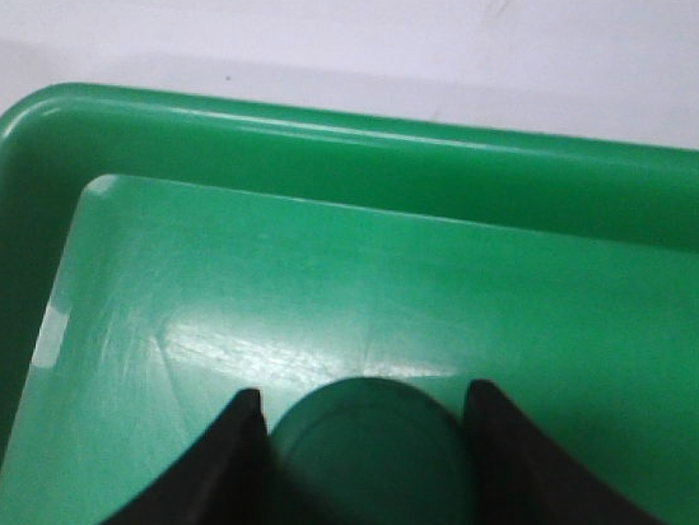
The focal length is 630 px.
Compare pixel [583, 502] with pixel [619, 59]: which one is closer to the camera? Reply in plain English.
=> Between pixel [583, 502] and pixel [619, 59], the one more in the foreground is pixel [583, 502].
Please estimate how far pixel [140, 326] lies from pixel [661, 375]. Reply in plain English.
=> In the real scene, pixel [140, 326] and pixel [661, 375] are separated by 6.1 in, point to point.
Tell me how far into the scene pixel [298, 376] sits, measured from the camera. Reply in plain English.
=> Pixel [298, 376] has a depth from the camera of 7.4 in.
What is the depth value of pixel [22, 29]? Reply in plain English.
=> Measured from the camera, pixel [22, 29] is 9.0 in away.
Kindly provide the distance between pixel [298, 376] and pixel [494, 106]. Reply in plain English.
=> The Euclidean distance from pixel [298, 376] to pixel [494, 106] measures 4.1 in.
Tell me the distance between pixel [583, 502] and pixel [22, 29]. Reply in plain English.
=> From pixel [583, 502] to pixel [22, 29] it is 9.4 in.
From this vantage point, how far off is pixel [661, 375]? Reply in plain English.
=> The depth of pixel [661, 375] is 6.9 in.
